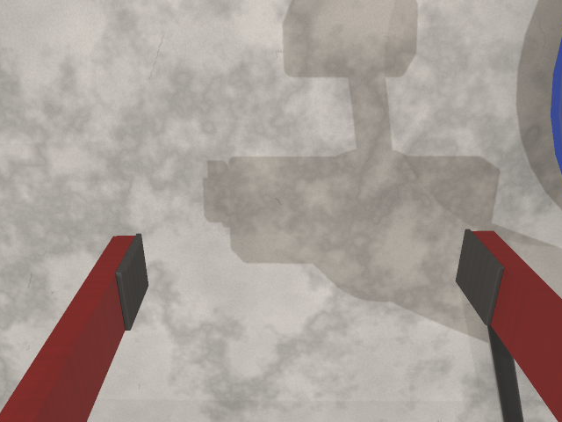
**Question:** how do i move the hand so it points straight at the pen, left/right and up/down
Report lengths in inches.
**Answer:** Right by 4.5 in / down by 4.5 in.

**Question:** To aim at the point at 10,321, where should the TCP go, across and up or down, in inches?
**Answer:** Left by 6.0 in / down by 3.8 in.

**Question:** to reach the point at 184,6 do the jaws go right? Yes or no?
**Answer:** No.

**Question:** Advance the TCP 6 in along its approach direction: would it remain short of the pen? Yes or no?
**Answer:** No.

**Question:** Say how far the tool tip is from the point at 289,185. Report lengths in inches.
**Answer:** 3.9 in.

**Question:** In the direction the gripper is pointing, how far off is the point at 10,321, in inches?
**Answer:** 3.8 in.

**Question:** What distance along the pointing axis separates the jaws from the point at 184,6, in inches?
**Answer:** 4.4 in.

